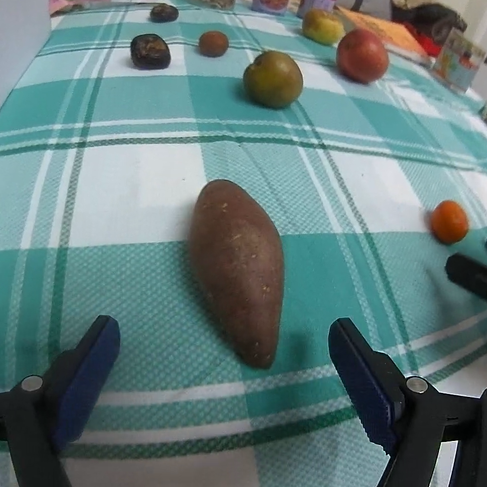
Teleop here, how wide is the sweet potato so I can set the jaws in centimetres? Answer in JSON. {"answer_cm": 3.9}
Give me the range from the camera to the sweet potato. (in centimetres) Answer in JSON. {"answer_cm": 11.9}
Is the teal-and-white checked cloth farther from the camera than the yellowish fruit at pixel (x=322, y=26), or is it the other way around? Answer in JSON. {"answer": "yellowish fruit"}
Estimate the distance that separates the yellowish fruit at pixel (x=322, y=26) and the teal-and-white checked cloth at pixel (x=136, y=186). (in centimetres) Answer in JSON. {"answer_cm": 39.0}
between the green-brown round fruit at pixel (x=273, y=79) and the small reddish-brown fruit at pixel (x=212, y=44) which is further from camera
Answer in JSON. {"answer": "small reddish-brown fruit"}
